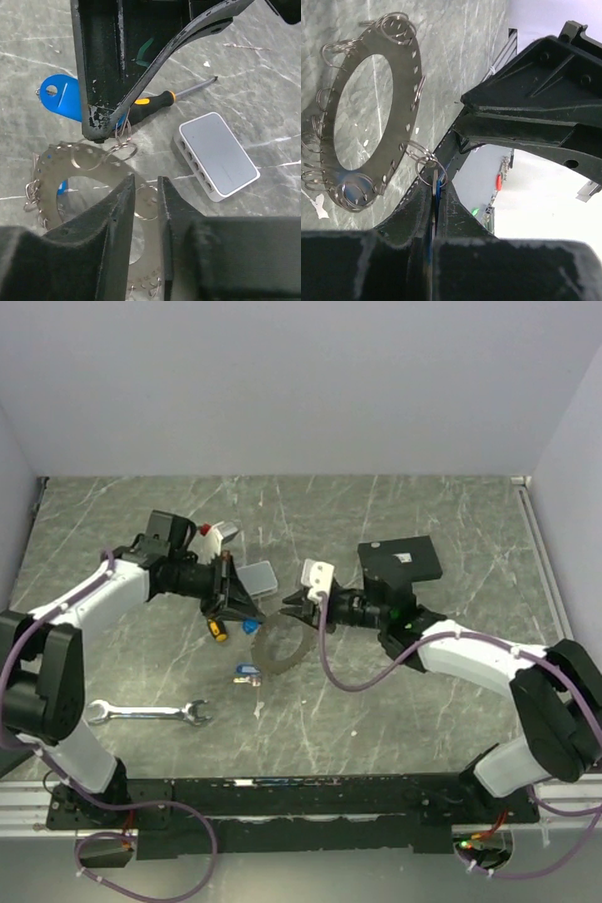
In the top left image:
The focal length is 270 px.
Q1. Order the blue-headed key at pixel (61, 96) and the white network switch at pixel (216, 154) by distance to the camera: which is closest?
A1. the blue-headed key

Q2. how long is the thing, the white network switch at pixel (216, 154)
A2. 4.1 inches

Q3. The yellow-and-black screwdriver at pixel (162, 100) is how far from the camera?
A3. 13.8 inches

